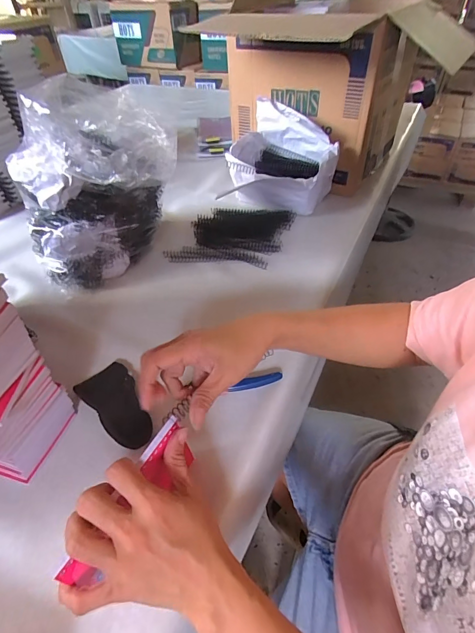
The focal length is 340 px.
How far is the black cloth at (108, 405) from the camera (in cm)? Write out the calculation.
Opposite edges: (95, 374), (146, 444)
True size: about 10.1 cm
Apparent size = sqrt((146 - 95)^2 + (444 - 374)^2) = 87 px
Distance from the camera = focal length * true size / apparent size = 340 * 10.1 / 87 = 39.5 cm
